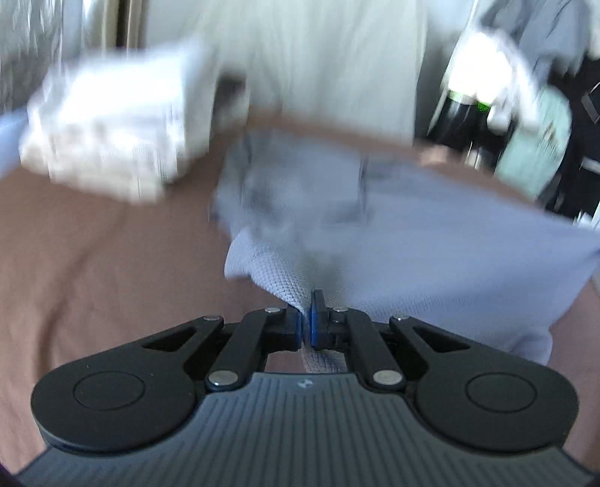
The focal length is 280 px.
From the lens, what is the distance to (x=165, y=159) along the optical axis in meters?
0.277

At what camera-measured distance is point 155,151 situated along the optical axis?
0.882 ft

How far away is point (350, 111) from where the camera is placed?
33.01 inches

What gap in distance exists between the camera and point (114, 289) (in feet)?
0.741

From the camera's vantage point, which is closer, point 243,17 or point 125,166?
point 125,166

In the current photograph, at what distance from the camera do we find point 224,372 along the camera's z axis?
0.062 m

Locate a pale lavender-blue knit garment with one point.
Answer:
[431,240]

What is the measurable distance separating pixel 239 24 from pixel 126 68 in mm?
613

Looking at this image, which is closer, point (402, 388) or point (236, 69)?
point (402, 388)

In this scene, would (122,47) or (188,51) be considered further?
(122,47)

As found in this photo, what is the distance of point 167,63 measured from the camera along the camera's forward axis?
0.260 m

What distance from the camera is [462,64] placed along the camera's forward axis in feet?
2.442

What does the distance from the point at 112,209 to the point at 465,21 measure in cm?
146.6

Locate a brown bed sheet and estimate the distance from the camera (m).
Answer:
(94, 262), 0.239 m

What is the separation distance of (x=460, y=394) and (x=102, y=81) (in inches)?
15.98

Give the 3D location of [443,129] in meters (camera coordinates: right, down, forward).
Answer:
(0.551, -0.426, 0.962)

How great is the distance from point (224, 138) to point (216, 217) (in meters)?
0.235

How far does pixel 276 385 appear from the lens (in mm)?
59

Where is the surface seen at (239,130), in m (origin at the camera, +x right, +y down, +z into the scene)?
(-0.133, -0.214, 0.533)
